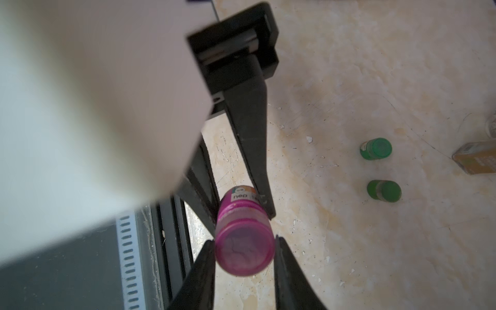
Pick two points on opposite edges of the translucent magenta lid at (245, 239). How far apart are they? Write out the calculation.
Real span ≈ 3.1 cm
Edges: (245, 218), (245, 276)
Span in the image = 276 - 218 = 58 px
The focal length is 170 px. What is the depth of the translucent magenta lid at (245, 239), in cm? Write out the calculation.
Distance = focal length × real span / span in the image = 170 × 3.1 / 58 = 9.1 cm
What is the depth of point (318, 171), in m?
0.324
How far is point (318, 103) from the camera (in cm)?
34.4
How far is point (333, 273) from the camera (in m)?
0.297
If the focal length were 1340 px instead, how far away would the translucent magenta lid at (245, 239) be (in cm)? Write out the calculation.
Distance = focal length × real span / span in the image = 1340 × 3.1 / 58 = 71.6 cm
